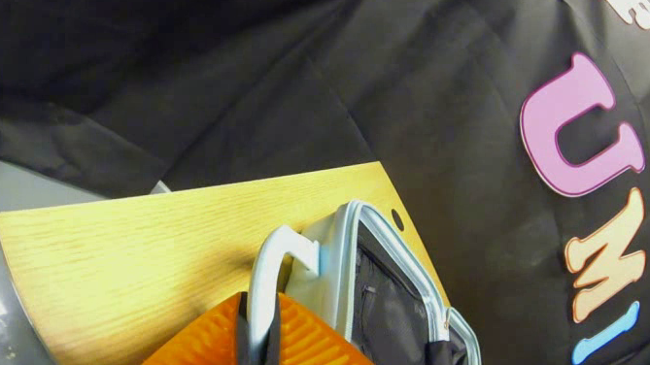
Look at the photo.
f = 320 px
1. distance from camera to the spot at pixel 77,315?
91 mm
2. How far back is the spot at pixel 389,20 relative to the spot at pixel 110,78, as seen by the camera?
142 mm
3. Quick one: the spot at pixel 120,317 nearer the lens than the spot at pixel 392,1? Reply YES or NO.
YES
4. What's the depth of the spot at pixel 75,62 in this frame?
405 mm
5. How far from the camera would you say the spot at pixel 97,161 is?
667 mm
